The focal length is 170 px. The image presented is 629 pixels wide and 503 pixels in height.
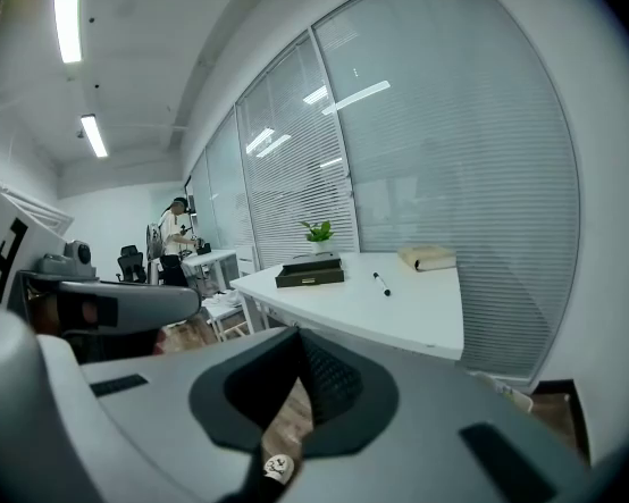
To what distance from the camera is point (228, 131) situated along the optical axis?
155.9 centimetres

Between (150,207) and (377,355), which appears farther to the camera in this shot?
(150,207)

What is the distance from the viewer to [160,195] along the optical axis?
286.0cm

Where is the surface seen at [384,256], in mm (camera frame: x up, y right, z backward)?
(-23, 336, -797)

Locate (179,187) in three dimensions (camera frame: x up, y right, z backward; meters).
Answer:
(1.468, -3.095, -3.160)

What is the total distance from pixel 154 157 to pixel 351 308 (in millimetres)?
4895

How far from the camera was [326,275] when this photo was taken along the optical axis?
56.4cm

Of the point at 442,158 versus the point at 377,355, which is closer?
the point at 377,355

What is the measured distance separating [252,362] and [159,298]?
0.090 metres

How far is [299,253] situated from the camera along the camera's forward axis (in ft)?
4.250

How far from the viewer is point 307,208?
3.742 ft

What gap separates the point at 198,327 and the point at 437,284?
2.216m

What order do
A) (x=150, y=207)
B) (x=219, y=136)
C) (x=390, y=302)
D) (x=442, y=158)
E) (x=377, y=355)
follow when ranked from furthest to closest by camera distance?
1. (x=150, y=207)
2. (x=219, y=136)
3. (x=442, y=158)
4. (x=390, y=302)
5. (x=377, y=355)

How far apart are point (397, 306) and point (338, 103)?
106.7 centimetres

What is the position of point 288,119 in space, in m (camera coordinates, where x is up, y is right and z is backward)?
(0.950, -0.174, -1.040)

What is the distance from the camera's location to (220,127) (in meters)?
1.663

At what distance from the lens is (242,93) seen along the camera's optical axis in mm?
1257

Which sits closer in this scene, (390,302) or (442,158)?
(390,302)

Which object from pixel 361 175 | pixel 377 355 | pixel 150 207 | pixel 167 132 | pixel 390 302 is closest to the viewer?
pixel 377 355

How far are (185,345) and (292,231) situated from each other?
1.559m

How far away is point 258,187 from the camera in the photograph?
143.6 cm

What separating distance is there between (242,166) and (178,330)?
1986 mm

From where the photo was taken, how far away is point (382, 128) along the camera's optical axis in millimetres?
713
